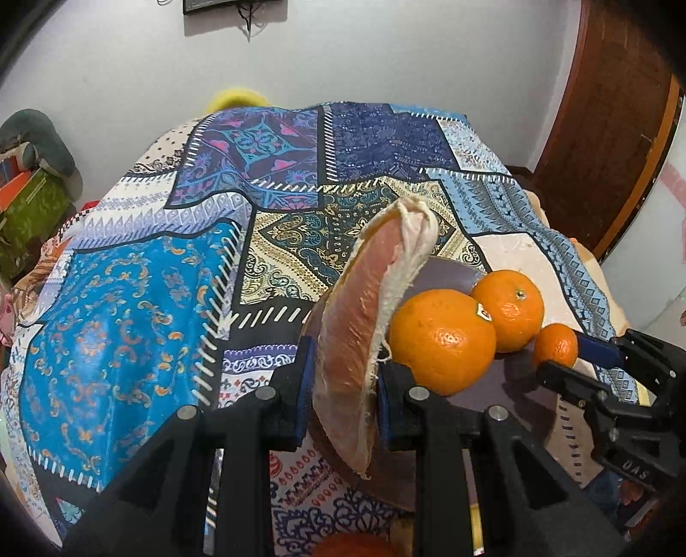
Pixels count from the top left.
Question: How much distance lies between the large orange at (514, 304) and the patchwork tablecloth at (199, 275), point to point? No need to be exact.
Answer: Close to 240 mm.

